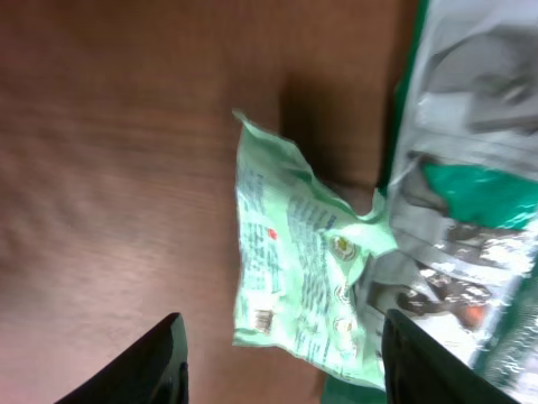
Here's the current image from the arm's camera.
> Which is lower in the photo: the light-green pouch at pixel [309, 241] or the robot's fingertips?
In the photo, the robot's fingertips appear lower than the light-green pouch at pixel [309, 241].
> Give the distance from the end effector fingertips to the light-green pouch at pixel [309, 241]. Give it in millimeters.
Looks like 55mm.
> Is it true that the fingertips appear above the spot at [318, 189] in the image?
No.
